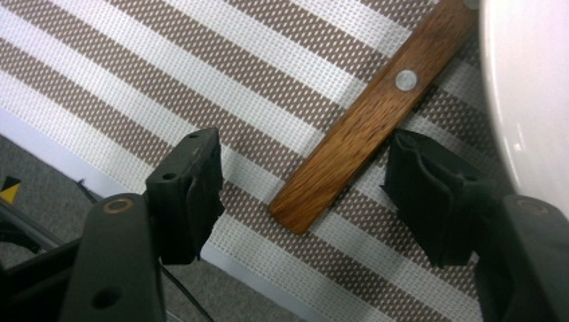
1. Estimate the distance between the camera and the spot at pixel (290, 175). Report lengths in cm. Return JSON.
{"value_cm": 11.0}
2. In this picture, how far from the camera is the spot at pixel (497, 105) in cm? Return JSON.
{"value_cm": 6.6}
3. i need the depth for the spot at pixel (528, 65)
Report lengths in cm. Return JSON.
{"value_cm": 6.8}
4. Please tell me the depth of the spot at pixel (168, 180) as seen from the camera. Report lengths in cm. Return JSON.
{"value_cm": 6.8}
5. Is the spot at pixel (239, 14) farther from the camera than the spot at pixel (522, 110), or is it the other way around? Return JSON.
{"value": "spot at pixel (239, 14)"}
